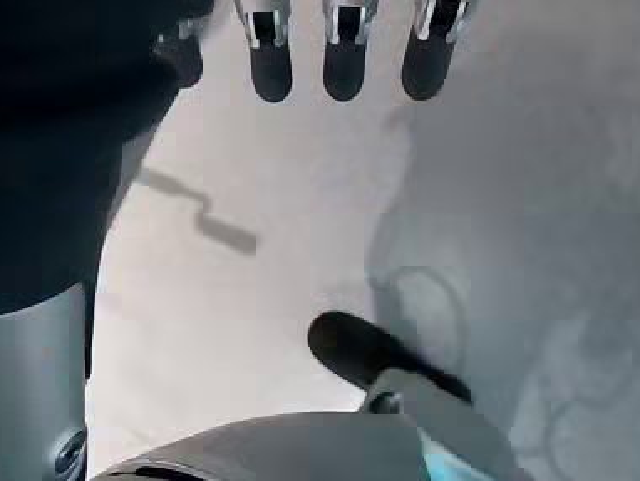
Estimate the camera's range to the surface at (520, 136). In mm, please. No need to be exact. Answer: 571 millimetres.
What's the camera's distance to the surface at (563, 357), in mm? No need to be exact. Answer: 575 millimetres.
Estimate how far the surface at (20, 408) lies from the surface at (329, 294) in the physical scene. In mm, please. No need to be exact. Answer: 535 millimetres.
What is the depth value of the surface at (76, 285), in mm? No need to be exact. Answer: 74 millimetres.
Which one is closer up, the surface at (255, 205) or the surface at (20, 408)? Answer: The surface at (20, 408).
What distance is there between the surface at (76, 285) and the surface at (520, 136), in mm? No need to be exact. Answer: 565 millimetres.
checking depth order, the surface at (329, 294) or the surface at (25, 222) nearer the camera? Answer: The surface at (25, 222).
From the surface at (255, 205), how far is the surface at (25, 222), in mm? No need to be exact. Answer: 559 millimetres.
